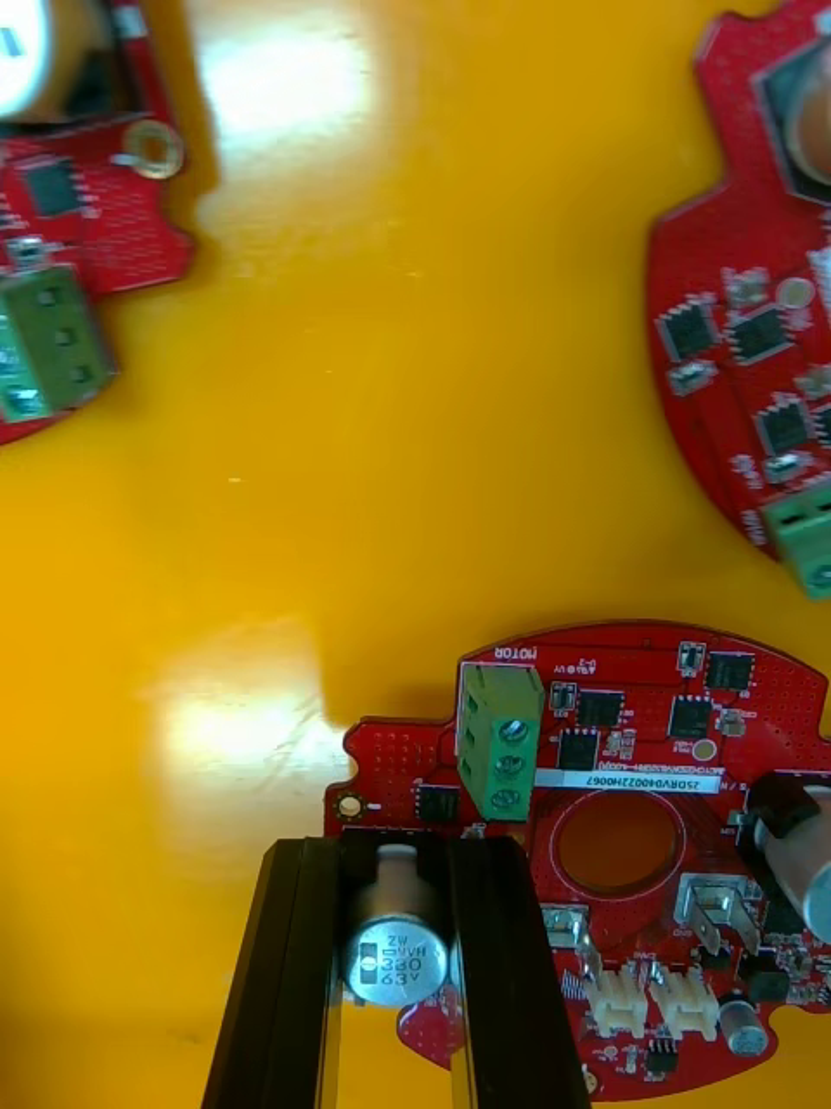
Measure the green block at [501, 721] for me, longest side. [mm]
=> 22 mm
